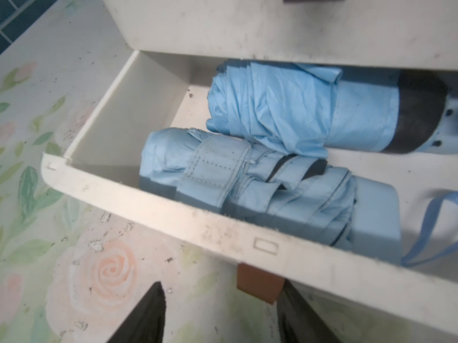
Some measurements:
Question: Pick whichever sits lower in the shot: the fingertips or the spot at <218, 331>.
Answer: The spot at <218, 331>

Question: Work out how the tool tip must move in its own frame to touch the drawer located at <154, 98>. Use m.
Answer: Left by 0.053 m, up by 0.071 m, forward by 0.112 m

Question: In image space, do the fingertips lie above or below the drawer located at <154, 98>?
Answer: Below

